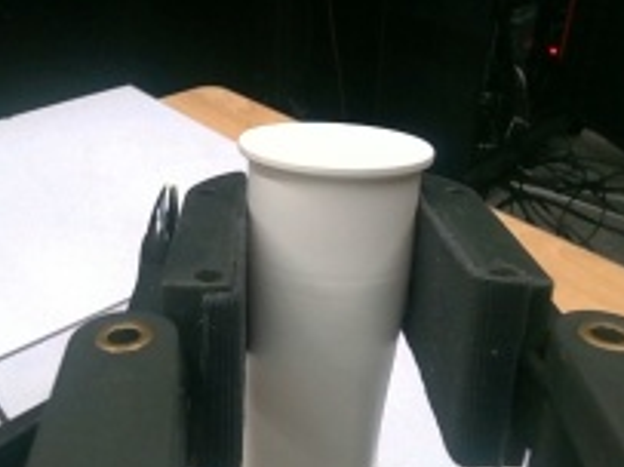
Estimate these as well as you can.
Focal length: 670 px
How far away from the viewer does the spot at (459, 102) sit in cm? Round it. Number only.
167

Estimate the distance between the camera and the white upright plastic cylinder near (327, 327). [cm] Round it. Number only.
9

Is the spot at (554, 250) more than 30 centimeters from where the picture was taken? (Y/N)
Y.

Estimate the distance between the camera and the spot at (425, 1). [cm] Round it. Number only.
158

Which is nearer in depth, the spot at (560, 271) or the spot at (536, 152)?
spot at (560, 271)

